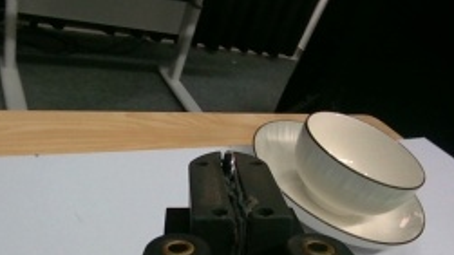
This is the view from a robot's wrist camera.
What depth would a depth sensor at the camera report for the matching saucer, in millimetres?
Somewhere near 364 millimetres.
Edge to edge, how wide is the cream bowl, in millimetres?
I'd estimate 104 millimetres.
